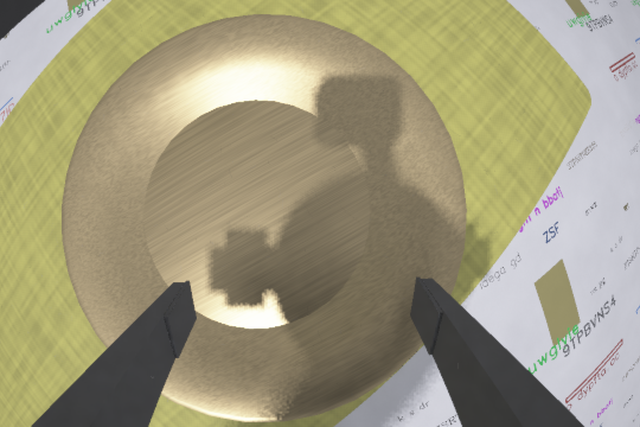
Do we move right or left to line up with the plate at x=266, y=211?
left
Do we move right or left to line up with the point at x=394, y=337?
right
Do we move right or left to line up with the point at x=514, y=165?
right
